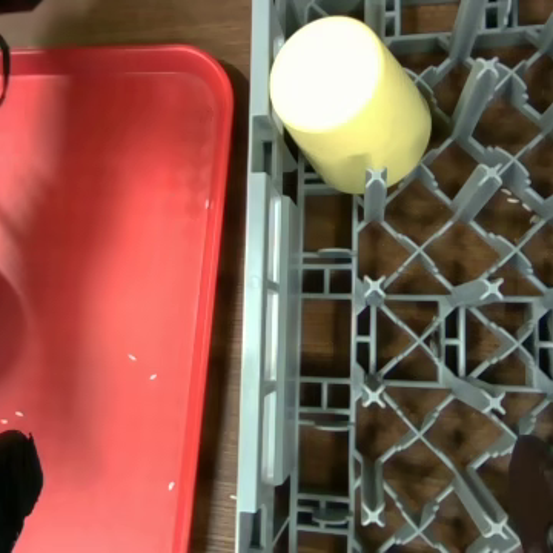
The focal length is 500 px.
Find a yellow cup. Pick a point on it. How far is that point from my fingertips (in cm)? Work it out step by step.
Where the fingertips would meet: pixel (268, 457), depth ≈ 9.5 cm
Yellow cup: pixel (349, 96), depth ≈ 23.3 cm
Ahead = object depth − fingertip depth = 23.3 − 9.5 = 13.8 cm
Right of the fingertips ≈ 3.8 cm
Down from the fingertips ≈ -11.8 cm
Total distance = √(ahead² + right² + down²) = √(13.8² + 3.8² + (-11.8)²) = 18.6 cm
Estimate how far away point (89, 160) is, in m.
0.378
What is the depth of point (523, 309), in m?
0.297
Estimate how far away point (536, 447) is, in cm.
8.6
